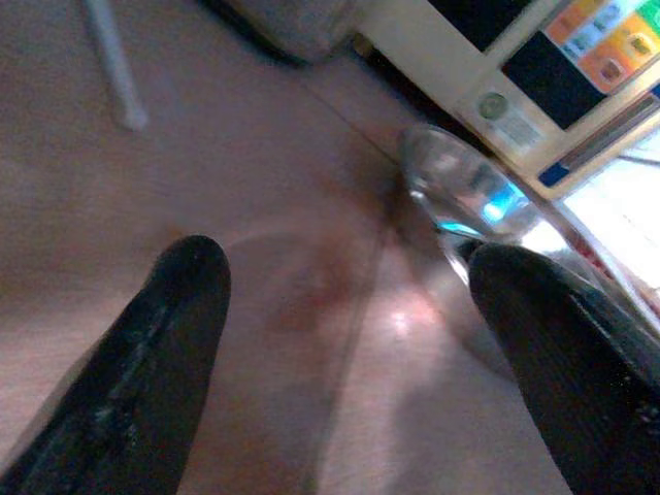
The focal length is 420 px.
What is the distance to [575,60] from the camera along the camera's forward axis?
0.270m

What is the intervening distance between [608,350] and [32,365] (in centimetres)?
10.6

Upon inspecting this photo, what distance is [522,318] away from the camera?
80mm

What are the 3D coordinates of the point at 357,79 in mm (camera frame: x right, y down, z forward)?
(18, -115, 281)

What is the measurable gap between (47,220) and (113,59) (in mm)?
76

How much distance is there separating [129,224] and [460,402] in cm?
13.4

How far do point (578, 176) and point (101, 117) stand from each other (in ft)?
1.090

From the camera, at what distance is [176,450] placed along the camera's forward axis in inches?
2.71

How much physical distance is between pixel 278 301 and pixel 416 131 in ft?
0.398

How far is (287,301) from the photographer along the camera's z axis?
5.26 inches

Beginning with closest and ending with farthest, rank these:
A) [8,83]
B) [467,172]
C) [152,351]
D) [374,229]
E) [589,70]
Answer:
[152,351] → [8,83] → [374,229] → [467,172] → [589,70]

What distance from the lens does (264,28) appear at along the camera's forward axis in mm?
205

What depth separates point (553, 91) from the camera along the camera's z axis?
0.932 ft

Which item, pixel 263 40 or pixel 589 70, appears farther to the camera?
pixel 589 70

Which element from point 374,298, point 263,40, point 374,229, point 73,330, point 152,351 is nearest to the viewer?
point 152,351

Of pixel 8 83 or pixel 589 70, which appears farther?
pixel 589 70

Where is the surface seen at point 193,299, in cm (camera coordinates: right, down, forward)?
(-2.5, 0.9, 7.4)

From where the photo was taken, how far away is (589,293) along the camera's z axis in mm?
72

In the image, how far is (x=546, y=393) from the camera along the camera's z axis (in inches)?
2.91

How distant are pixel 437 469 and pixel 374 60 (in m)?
0.277

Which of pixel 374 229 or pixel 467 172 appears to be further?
pixel 467 172

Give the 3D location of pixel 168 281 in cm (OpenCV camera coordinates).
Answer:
(-3.0, 0.6, 7.5)

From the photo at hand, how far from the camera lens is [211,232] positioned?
13.1 centimetres
